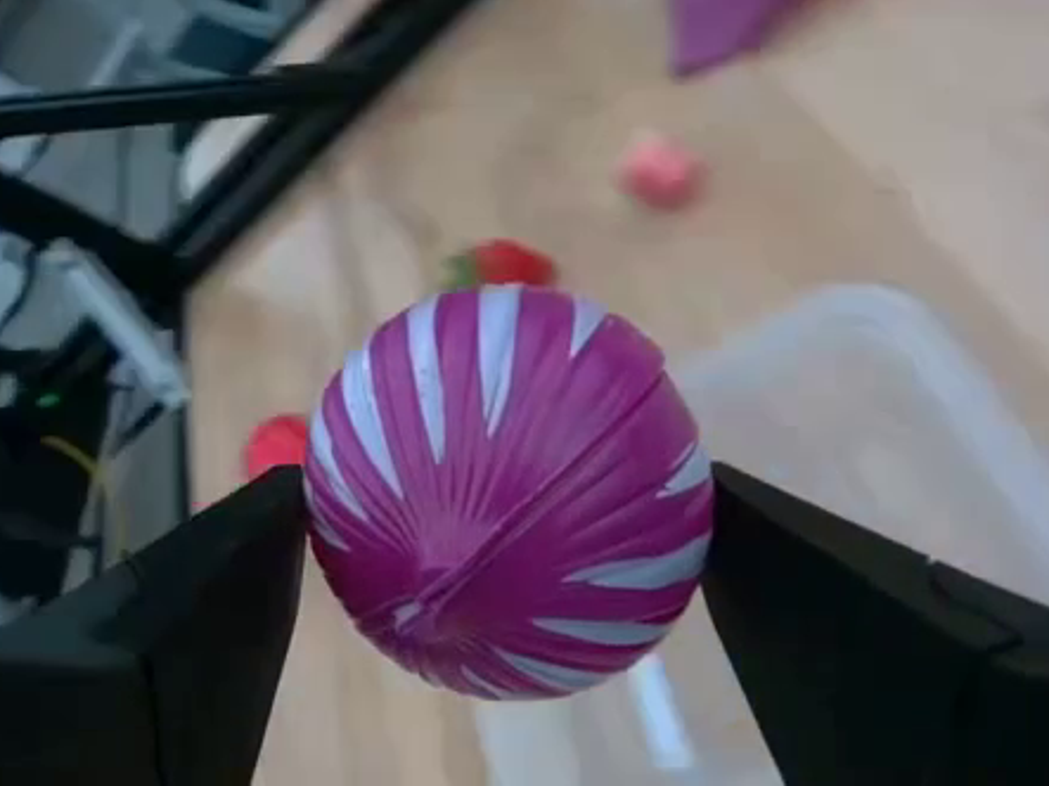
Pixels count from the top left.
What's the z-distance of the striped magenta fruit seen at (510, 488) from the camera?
Depth: 0.086 metres.
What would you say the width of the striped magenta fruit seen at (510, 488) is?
I'd say 0.050 metres.
